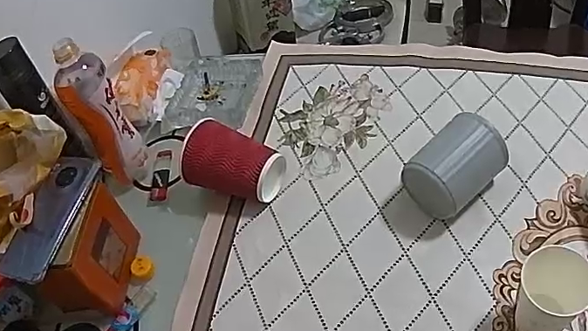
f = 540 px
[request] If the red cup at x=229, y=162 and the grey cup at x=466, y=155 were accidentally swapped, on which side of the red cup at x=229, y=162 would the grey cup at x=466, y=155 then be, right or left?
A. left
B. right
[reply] A
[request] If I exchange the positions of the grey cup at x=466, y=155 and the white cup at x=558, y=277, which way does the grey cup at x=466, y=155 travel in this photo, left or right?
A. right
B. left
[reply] A
